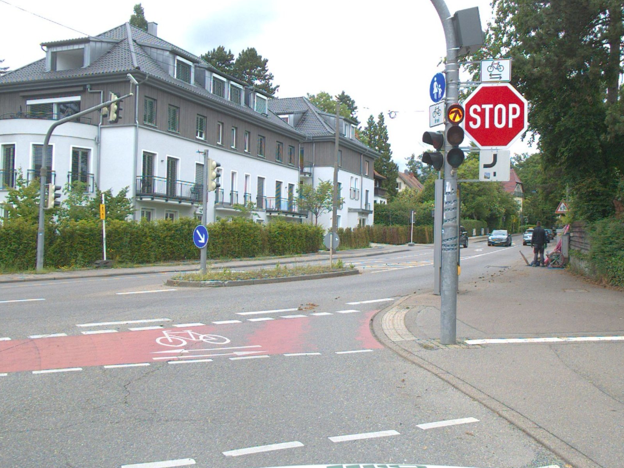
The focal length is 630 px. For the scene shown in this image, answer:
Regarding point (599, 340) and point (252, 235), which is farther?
point (252, 235)

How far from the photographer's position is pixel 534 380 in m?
6.60

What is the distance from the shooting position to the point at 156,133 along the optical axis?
3720cm

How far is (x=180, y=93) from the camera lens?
38.8 meters

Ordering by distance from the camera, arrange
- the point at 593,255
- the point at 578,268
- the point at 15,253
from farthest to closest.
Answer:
the point at 15,253 → the point at 578,268 → the point at 593,255

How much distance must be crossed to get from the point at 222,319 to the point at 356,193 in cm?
5497

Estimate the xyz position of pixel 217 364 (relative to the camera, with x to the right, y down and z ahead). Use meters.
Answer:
(-1.08, 1.43, 7.36)

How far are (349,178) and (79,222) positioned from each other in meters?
38.5

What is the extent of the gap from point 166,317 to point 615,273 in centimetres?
1180

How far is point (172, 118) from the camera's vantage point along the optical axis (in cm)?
3890

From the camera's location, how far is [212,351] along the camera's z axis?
811 centimetres

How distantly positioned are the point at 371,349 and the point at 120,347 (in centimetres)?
327

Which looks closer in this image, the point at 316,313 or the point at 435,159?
the point at 435,159

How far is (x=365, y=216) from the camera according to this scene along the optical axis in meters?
64.2

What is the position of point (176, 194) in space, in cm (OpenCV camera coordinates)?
(-831, -230, 3929)

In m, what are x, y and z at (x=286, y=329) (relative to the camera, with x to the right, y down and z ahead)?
(-0.40, 1.43, 10.06)

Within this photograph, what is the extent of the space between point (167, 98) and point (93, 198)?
711 cm

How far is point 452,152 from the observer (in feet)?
28.2

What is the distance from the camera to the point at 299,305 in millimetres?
13004

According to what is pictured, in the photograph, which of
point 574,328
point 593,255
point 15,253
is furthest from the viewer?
point 15,253

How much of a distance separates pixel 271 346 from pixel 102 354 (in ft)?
6.99

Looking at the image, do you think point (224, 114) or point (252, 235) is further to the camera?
point (224, 114)

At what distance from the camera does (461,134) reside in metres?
8.62
